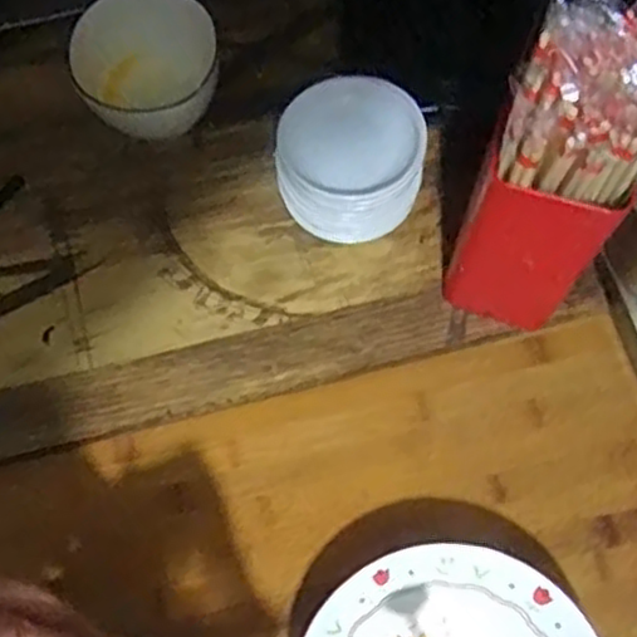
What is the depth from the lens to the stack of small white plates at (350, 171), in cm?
56.4
